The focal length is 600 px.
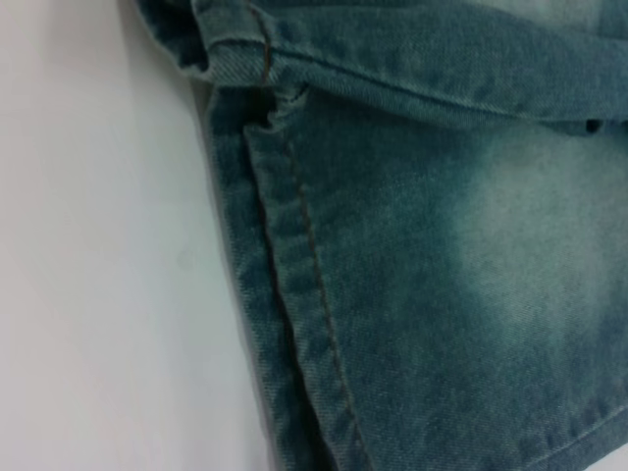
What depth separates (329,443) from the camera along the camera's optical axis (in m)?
0.183

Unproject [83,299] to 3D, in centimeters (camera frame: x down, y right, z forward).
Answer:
(1.5, -5.4, 14.6)

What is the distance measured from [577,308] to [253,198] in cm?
18.0

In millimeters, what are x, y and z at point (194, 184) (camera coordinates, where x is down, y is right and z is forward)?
(-15, -31, 167)

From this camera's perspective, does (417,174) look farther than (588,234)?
No

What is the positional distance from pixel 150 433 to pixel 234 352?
0.031 meters

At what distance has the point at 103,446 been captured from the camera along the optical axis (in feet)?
0.479

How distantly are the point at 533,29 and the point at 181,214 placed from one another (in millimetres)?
147

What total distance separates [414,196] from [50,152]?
121 millimetres

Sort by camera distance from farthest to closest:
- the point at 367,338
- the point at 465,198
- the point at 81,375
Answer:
1. the point at 465,198
2. the point at 367,338
3. the point at 81,375

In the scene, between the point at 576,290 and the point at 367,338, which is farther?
the point at 576,290

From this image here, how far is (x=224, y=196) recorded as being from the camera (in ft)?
0.561

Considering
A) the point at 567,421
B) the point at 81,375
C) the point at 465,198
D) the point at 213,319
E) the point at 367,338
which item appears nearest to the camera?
the point at 81,375

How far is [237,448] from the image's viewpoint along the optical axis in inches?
6.62

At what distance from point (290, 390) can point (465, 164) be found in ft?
0.373

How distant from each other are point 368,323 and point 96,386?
86 mm

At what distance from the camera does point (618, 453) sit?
299 mm

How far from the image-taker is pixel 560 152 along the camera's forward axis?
279 mm

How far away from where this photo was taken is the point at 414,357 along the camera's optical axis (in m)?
0.207

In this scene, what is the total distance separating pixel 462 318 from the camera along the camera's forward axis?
0.226 meters

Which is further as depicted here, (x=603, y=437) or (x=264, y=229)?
(x=603, y=437)

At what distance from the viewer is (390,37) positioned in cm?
17.2

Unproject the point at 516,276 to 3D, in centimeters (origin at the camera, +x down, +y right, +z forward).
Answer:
(1.6, 8.7, 25.0)
